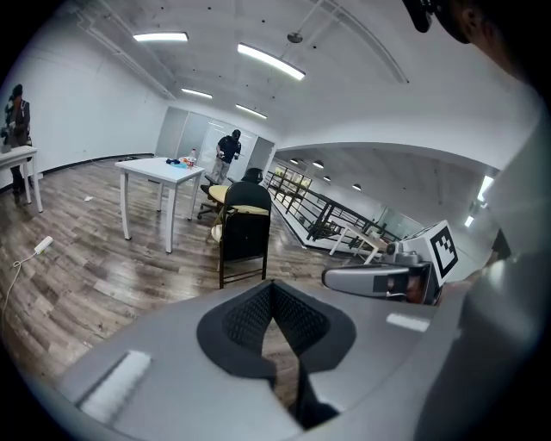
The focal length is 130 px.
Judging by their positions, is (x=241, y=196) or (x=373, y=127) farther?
(x=373, y=127)

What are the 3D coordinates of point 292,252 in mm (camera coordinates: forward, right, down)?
(2051, 340, 587)

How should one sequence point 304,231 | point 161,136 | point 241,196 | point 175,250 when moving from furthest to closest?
point 161,136 → point 304,231 → point 175,250 → point 241,196

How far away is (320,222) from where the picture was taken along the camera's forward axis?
246.9 centimetres

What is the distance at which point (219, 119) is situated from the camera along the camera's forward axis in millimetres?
4389

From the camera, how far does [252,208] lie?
102.3cm

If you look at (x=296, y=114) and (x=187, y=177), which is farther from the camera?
(x=296, y=114)

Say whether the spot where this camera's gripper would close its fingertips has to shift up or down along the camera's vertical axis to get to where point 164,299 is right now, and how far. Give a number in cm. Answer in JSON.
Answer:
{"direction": "down", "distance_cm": 55.4}

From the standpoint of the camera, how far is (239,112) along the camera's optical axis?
440.9 centimetres

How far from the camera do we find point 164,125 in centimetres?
379.6

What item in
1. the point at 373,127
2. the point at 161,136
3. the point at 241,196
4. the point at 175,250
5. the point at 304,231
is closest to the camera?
the point at 241,196

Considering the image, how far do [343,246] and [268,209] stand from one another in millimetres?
2744

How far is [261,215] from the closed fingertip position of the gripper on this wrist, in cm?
98.9

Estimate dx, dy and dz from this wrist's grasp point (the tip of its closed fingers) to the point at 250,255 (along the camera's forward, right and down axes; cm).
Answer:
(99.9, -19.5, 28.8)

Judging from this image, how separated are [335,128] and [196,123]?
524.7 cm

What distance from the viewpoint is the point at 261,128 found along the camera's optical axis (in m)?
4.880

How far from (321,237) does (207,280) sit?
238.4 cm

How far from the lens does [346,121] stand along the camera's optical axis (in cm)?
210.8

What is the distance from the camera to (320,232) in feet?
8.849

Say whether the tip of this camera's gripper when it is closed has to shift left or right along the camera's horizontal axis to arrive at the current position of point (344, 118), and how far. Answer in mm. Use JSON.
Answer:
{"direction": "right", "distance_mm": 1558}

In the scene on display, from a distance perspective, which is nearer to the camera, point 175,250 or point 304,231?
point 175,250

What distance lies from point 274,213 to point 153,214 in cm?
276.6

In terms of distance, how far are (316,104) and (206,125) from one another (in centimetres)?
429.9

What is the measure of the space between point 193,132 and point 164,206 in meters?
4.590

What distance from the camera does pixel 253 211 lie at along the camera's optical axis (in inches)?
39.36

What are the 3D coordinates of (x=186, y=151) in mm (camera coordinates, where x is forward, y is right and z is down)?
(4605, -3610, -2797)

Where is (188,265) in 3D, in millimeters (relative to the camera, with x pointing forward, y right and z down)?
(1066, -788, 465)
